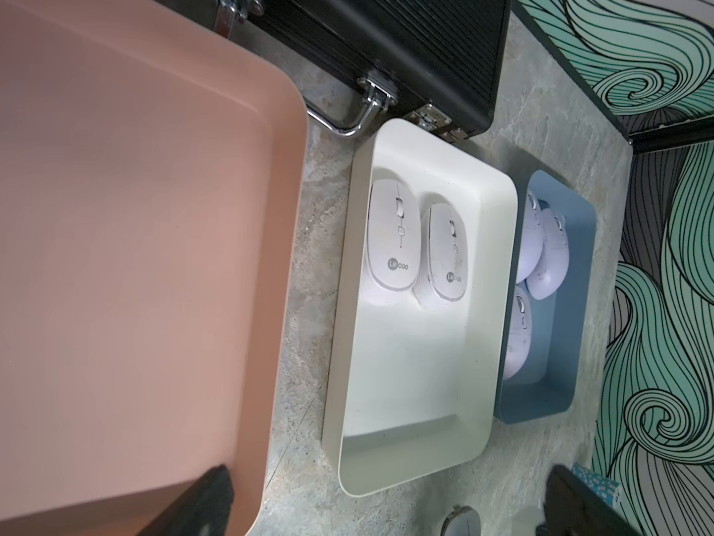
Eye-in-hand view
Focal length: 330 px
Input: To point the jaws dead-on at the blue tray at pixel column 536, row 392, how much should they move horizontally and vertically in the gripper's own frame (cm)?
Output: 21 centimetres to the right / 24 centimetres down.
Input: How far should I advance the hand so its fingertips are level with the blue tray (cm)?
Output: About 29 centimetres.
